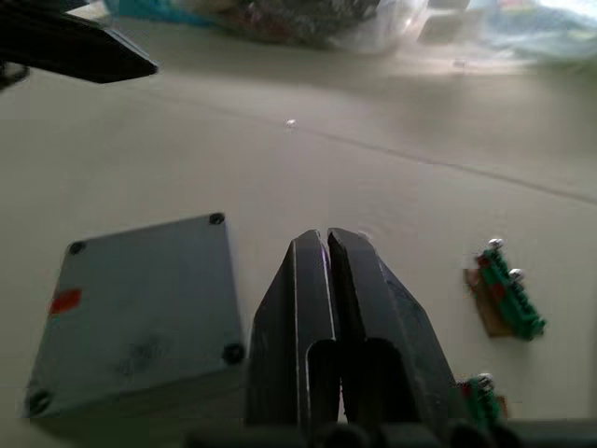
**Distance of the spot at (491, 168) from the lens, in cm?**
25.4

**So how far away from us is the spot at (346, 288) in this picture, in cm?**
7.0

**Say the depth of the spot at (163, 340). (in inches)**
4.7

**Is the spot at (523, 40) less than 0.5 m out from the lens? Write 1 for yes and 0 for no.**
1

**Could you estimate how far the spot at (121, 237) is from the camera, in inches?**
6.1

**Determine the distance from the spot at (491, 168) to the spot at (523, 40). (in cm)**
20.7

